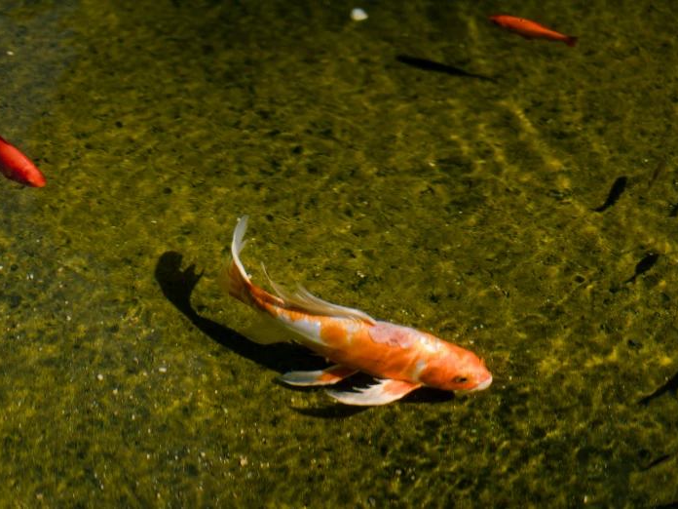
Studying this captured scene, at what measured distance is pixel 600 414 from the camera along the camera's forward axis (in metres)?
3.85

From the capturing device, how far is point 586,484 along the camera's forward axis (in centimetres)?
356

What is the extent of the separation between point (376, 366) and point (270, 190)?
6.51 feet

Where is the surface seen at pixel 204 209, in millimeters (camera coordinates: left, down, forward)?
(1037, -348, 4817)

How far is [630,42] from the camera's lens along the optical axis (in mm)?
6640

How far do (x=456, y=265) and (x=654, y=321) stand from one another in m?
1.37

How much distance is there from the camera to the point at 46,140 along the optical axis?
523cm

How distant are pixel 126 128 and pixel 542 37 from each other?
4041 millimetres

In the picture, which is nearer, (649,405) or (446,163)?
(649,405)

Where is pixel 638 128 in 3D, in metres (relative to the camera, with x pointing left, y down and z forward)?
(-2.70, -1.14, 5.72)

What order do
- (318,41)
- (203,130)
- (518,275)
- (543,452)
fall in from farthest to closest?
1. (318,41)
2. (203,130)
3. (518,275)
4. (543,452)

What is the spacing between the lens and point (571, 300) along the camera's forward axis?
4.42 metres

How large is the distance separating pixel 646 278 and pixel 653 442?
1.29 meters

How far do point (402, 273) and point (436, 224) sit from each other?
0.59 metres

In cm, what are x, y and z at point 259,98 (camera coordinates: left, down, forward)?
(73, -144, 581)

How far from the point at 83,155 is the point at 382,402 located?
10.8 ft

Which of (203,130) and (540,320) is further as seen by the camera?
(203,130)

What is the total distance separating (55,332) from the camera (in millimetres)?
4059

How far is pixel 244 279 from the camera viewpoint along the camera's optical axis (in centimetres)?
370

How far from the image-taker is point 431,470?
3.61 metres

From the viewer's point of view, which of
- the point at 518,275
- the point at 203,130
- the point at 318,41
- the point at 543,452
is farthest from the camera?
the point at 318,41

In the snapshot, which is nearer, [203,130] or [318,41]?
[203,130]

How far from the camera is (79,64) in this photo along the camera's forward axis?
6.00 meters
